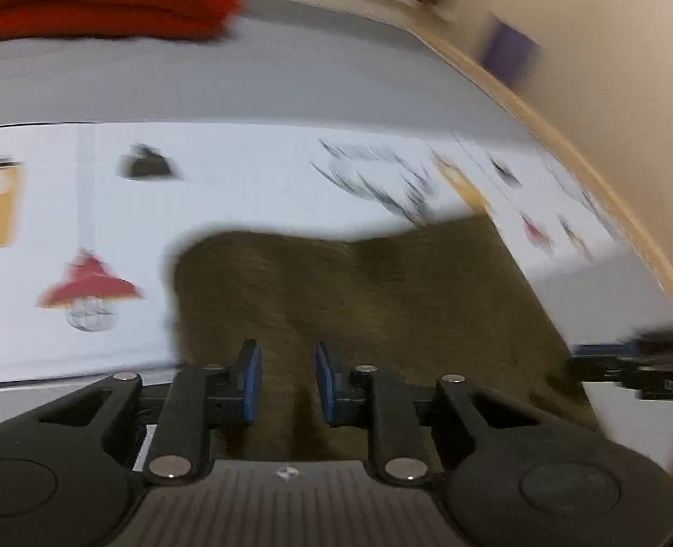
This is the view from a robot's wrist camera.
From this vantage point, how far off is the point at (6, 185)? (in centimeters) 28.5 centimeters
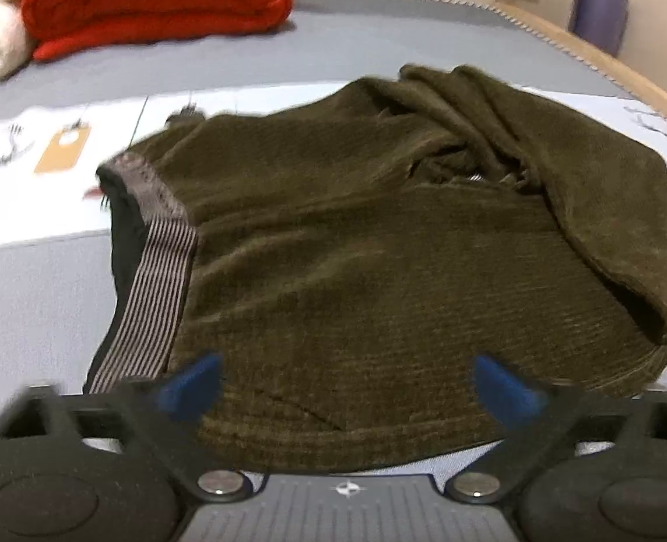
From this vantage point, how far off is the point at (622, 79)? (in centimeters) 90.3 centimeters
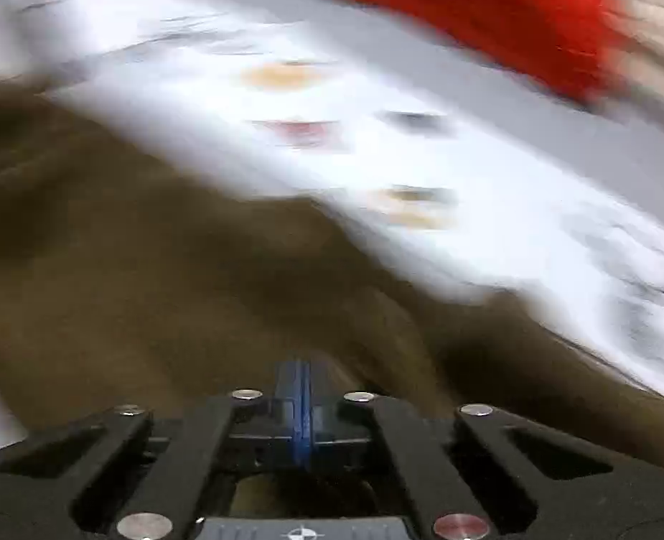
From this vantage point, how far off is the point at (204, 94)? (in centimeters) 53.1 centimeters
